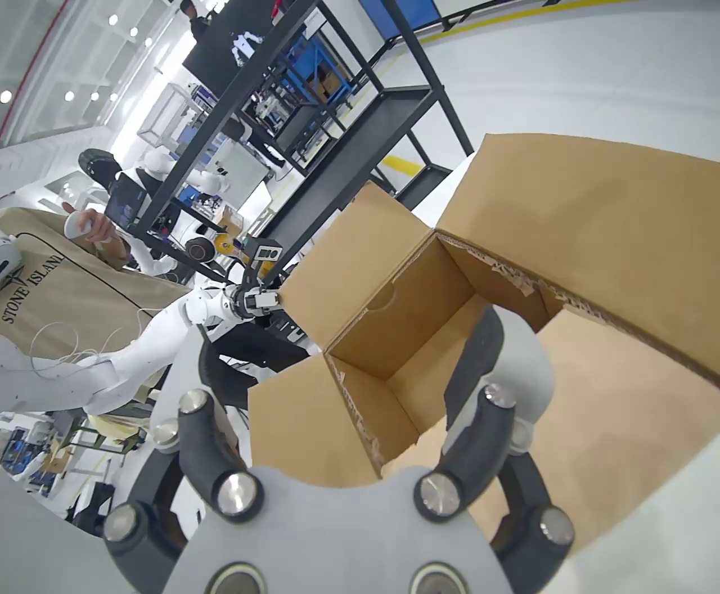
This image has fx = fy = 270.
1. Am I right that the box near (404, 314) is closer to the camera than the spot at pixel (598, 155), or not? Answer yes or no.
No.
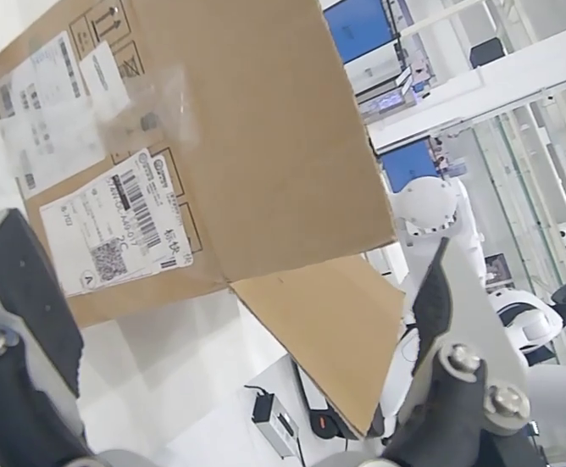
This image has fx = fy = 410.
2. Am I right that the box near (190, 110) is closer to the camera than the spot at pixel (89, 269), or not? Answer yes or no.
Yes.
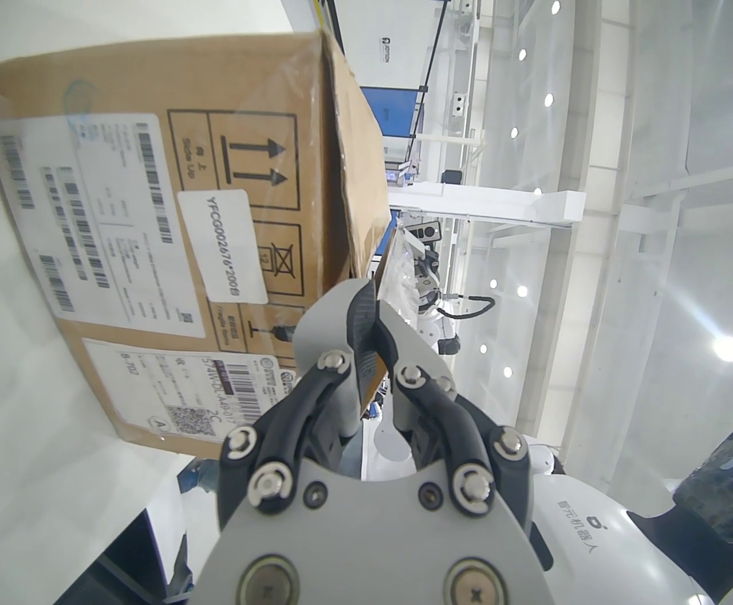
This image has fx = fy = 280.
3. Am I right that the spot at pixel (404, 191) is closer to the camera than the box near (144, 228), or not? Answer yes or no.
No.
